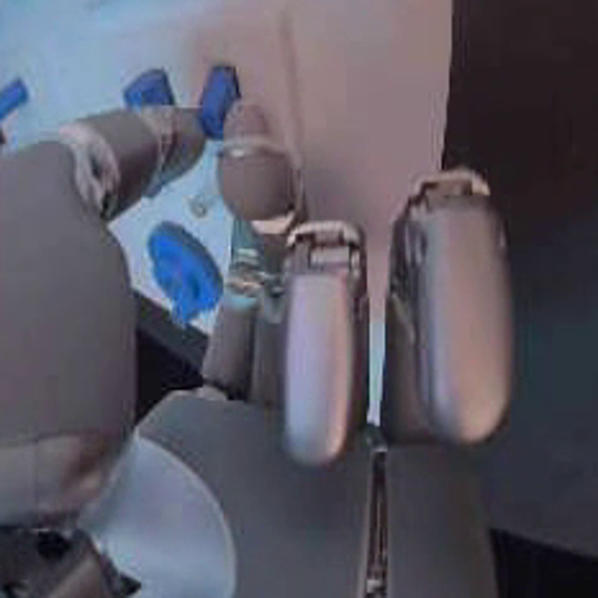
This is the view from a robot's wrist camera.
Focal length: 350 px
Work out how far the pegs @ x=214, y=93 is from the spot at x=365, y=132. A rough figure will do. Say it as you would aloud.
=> fifty-five millimetres
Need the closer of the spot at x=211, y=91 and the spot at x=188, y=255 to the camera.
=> the spot at x=211, y=91
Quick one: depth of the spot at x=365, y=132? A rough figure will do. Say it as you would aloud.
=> one hundred seventeen millimetres
